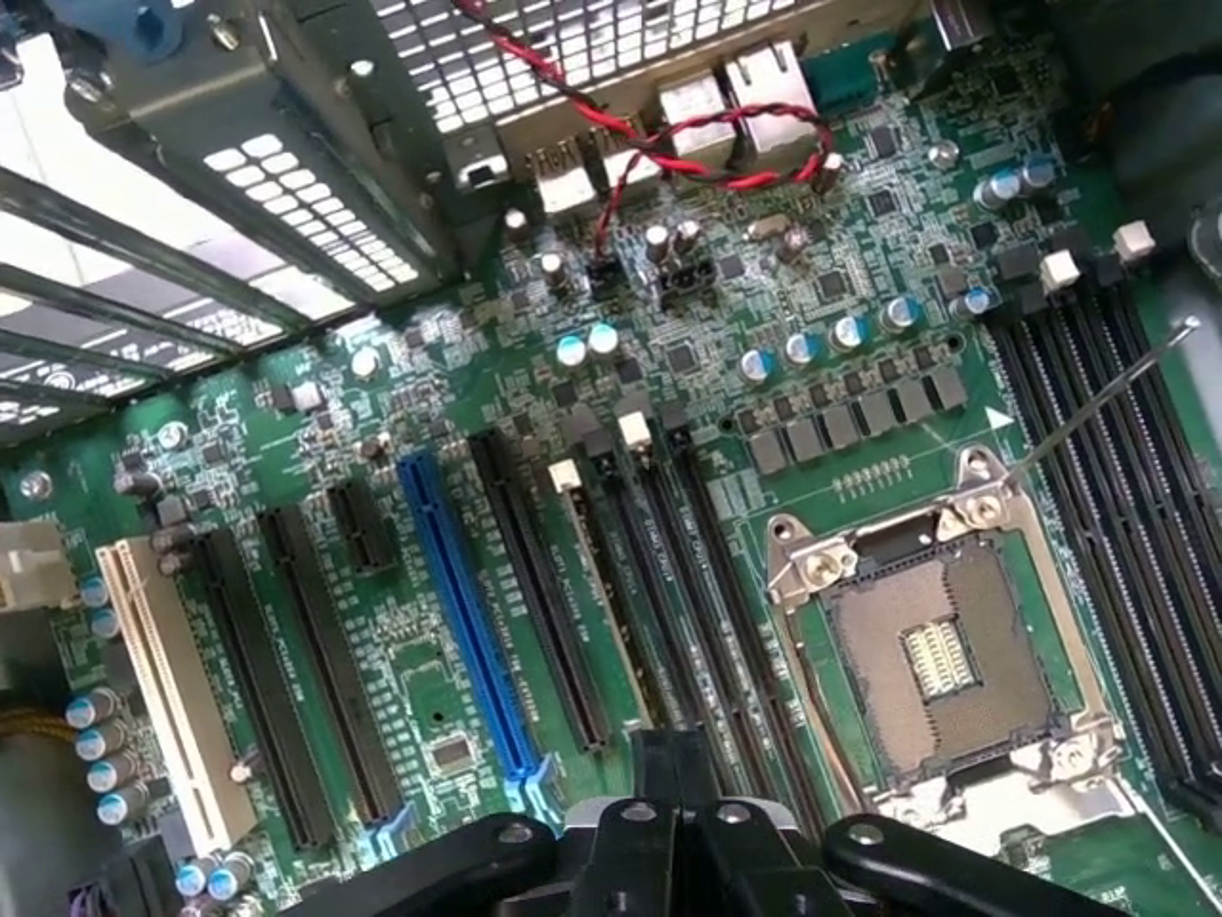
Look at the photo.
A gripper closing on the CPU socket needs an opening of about 78 millimetres.
